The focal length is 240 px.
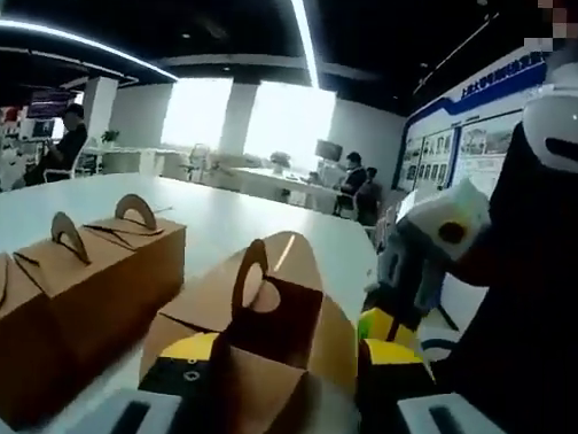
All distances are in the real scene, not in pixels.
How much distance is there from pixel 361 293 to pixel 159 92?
5595 millimetres

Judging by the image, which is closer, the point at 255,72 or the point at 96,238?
the point at 96,238

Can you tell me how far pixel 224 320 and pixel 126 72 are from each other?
594.5 cm

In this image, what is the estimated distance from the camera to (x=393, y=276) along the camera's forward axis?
18.9 cm

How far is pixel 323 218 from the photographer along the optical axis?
900 millimetres

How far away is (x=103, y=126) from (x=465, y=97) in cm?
642.2

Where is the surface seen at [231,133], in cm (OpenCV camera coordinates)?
(-110.8, -161.2, 439.0)

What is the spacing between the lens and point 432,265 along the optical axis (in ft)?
0.683

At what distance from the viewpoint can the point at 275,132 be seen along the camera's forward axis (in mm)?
4348

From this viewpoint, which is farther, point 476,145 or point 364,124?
point 364,124

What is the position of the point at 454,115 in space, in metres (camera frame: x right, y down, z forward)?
(1.762, -1.110, 1.976)

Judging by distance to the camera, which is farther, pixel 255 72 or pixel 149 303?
pixel 255 72

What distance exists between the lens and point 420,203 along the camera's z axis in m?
0.193

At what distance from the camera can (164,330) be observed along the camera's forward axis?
4.45 inches

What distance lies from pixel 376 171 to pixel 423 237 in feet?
14.243

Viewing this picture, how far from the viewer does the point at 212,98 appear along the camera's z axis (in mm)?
4264

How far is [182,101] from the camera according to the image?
14.103ft

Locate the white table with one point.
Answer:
(38, 222)
